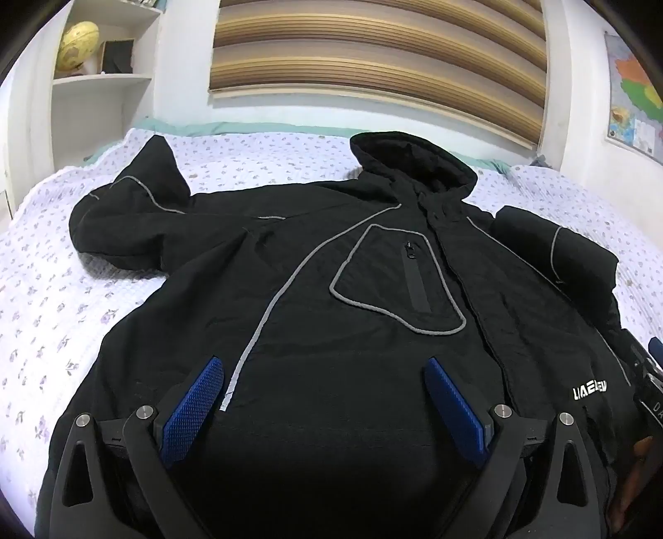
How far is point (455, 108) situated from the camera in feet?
2.374

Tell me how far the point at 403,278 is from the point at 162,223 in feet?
0.736

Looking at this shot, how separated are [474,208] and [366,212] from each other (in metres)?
0.216

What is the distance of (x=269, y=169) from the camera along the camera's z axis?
0.487 metres

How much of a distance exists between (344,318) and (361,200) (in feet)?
0.776

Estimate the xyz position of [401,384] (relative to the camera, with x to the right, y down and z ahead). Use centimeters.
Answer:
(3.8, 5.4, 12.2)

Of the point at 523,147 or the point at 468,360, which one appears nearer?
the point at 468,360

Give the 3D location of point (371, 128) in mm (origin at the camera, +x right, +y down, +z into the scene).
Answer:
(161, -571, 829)

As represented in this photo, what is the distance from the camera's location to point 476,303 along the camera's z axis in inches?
7.94

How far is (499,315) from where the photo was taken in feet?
0.626

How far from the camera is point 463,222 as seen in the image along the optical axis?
35.3cm

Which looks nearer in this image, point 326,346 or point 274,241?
point 326,346

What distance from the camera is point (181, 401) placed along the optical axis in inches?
2.83

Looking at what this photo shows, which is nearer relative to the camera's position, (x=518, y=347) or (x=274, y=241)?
(x=518, y=347)

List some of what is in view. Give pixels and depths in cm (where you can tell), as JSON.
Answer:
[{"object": "striped blind", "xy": [373, 54]}, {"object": "globe", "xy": [79, 46]}, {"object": "large black hooded jacket", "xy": [373, 290], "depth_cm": 20.2}, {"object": "zipped chest pocket", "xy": [398, 274], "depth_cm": 23.0}]

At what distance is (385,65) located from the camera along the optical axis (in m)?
0.667

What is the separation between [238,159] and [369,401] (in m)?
0.594

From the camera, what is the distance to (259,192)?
1.077 ft
